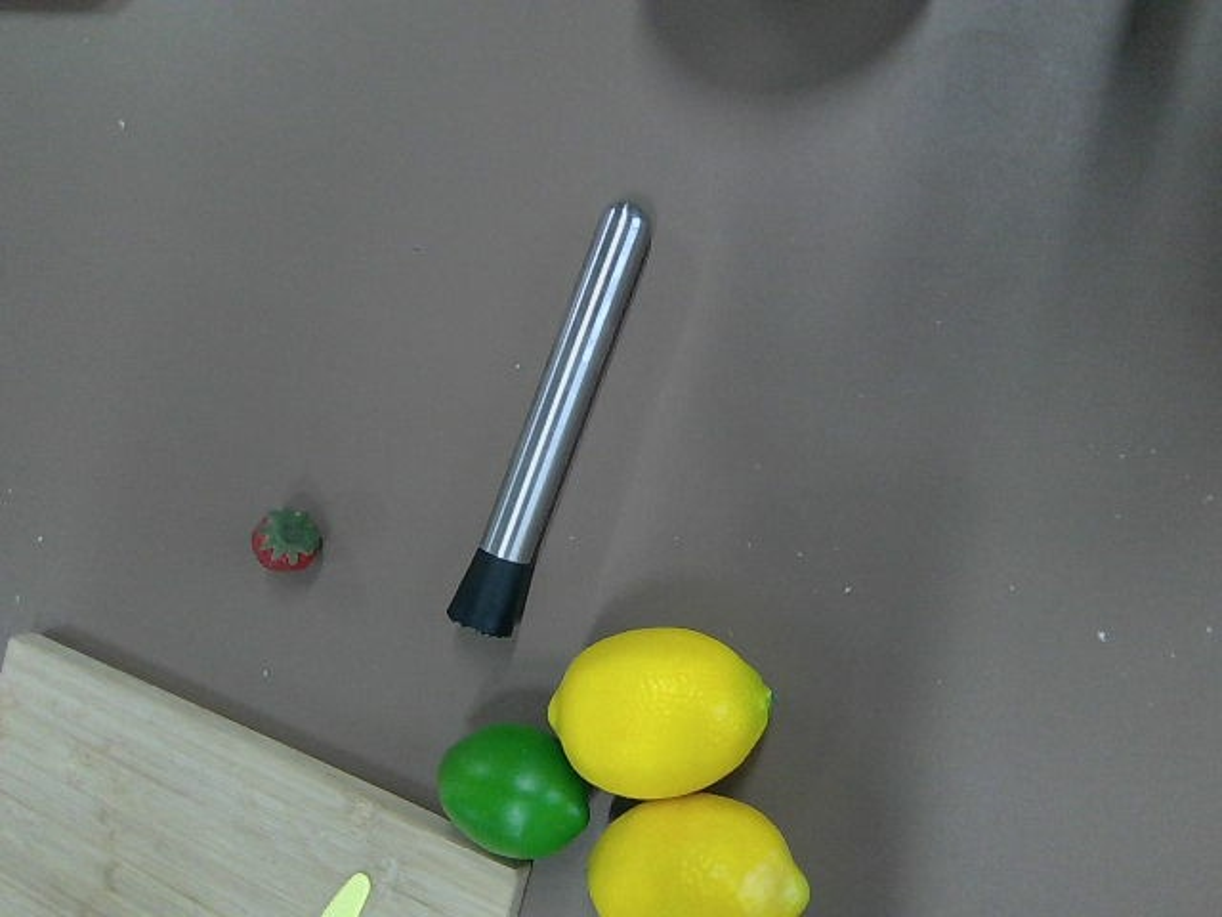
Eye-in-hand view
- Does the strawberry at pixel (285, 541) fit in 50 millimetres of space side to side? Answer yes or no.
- Yes.
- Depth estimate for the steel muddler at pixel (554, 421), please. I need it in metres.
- 0.40 metres, roughly.
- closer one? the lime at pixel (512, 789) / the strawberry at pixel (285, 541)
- I'd say the lime.
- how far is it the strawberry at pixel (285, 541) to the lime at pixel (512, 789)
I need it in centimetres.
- Looks like 17 centimetres.
